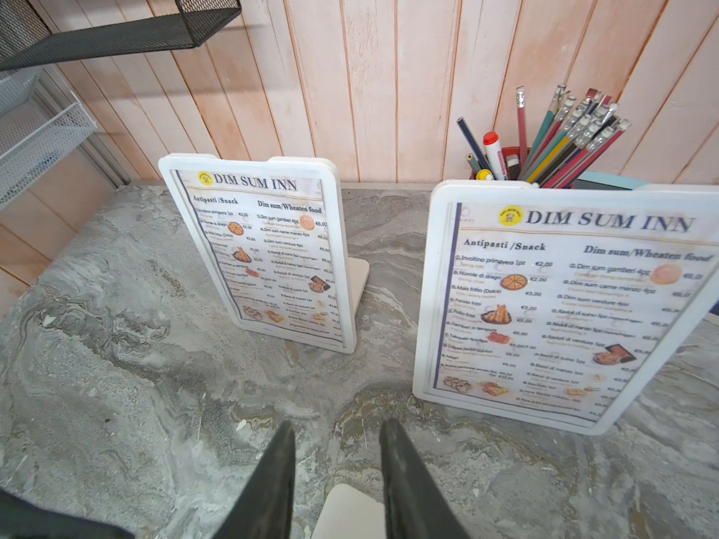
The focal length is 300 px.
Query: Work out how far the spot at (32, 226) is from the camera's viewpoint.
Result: The camera is 51.2 centimeters from the spot at (32, 226).
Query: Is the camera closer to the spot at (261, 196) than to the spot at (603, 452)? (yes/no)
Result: Yes
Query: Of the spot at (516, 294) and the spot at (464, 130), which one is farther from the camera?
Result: I'd go with the spot at (464, 130).
